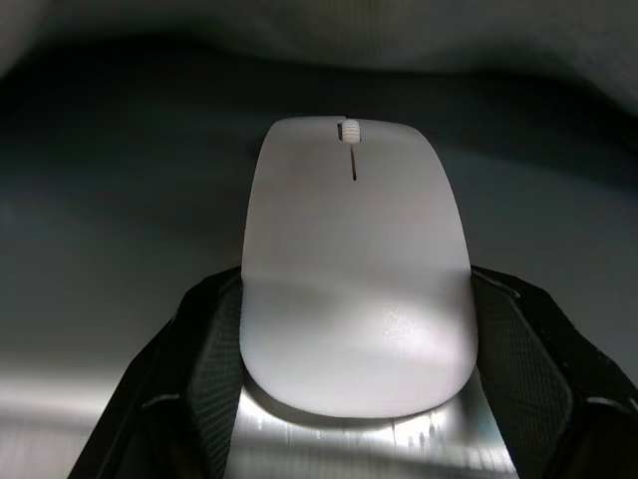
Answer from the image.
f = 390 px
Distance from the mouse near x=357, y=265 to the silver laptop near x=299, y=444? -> 41 mm.
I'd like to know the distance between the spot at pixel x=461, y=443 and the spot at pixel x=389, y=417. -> 17 mm.
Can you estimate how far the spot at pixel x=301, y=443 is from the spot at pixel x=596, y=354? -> 59 mm.
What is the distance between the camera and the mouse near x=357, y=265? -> 89 mm.
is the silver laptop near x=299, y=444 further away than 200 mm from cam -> No.
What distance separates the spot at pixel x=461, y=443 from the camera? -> 87 mm.
